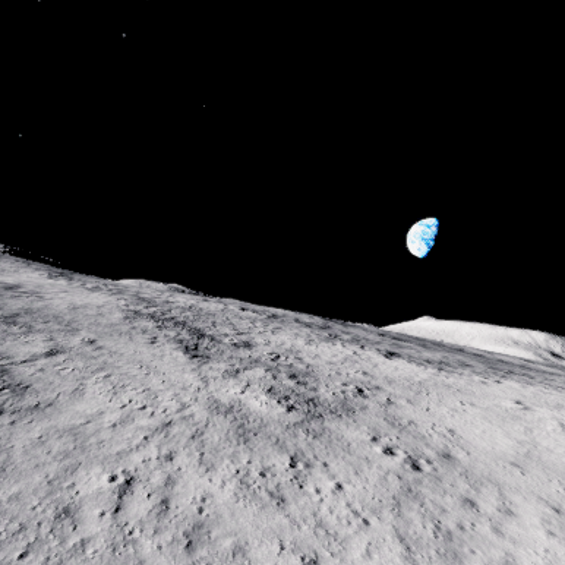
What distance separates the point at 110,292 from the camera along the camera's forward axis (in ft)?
203

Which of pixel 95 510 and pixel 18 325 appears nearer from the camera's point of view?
pixel 95 510

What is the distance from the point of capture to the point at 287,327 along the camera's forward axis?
55.0 m

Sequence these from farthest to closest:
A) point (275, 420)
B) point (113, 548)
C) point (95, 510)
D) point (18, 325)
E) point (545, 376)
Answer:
point (545, 376) → point (18, 325) → point (275, 420) → point (95, 510) → point (113, 548)

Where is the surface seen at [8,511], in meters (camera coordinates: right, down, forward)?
(-6.13, 5.06, 10.41)

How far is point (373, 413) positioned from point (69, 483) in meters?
13.0

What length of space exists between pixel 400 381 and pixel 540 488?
44.3 feet

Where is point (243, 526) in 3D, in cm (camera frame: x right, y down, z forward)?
(-97, 555, 1137)

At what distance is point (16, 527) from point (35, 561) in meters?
1.20

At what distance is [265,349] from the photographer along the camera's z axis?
33978mm

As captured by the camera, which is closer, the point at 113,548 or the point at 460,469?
the point at 113,548

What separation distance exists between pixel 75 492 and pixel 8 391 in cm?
744

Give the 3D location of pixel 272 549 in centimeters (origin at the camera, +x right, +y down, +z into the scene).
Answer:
(-28, 567, 1070)

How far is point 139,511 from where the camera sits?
36.9 feet

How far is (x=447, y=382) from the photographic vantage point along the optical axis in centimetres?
3047

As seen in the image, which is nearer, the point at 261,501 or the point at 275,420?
the point at 261,501

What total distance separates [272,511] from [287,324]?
4753cm

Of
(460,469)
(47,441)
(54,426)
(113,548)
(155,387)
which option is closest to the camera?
(113,548)

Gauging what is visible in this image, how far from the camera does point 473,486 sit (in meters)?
15.0

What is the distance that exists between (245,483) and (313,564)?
3.31 meters

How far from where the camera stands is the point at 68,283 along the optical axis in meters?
68.7

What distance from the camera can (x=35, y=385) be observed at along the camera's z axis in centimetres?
1798

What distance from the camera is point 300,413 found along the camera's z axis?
64.8 ft
